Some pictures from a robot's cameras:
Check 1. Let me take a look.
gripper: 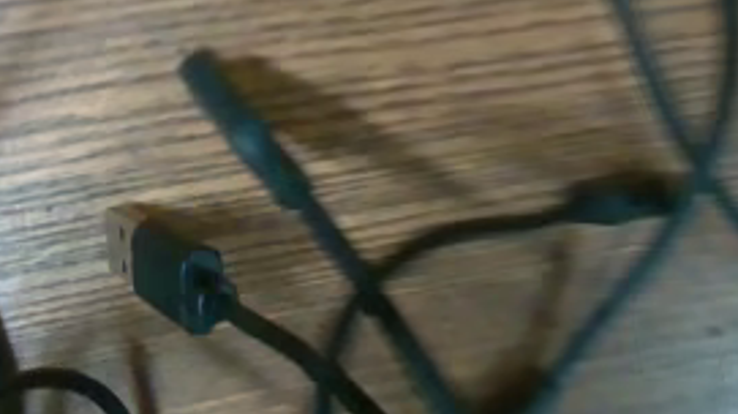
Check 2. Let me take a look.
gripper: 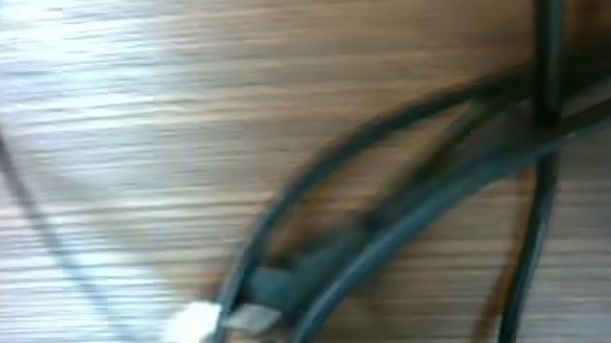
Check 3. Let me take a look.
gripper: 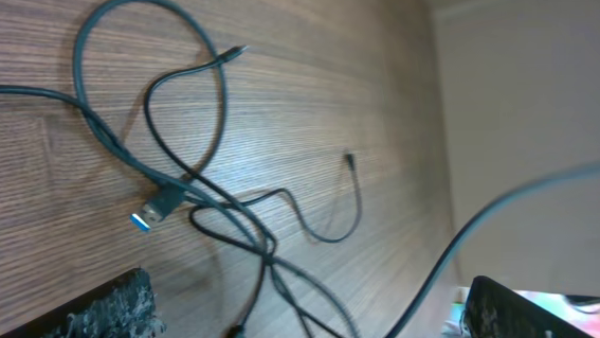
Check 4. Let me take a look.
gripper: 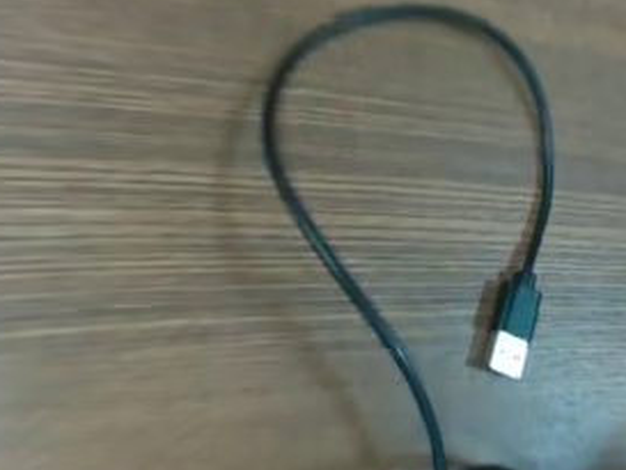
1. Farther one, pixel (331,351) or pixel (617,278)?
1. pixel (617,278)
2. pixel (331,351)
1
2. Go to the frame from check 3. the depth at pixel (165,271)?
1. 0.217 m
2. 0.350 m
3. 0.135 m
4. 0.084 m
1
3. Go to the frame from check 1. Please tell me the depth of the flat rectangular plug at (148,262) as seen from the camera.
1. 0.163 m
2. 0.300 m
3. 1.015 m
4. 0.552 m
1
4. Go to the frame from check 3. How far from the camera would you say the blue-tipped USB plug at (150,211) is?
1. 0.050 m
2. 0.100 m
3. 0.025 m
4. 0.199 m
4
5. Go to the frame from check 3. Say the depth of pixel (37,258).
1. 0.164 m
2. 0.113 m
1
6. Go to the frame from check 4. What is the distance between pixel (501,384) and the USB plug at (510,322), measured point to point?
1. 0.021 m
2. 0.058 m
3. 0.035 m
1
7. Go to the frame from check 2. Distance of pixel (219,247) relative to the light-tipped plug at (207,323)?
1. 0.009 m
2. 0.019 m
2
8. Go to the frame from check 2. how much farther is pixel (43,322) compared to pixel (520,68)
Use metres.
0.023 m
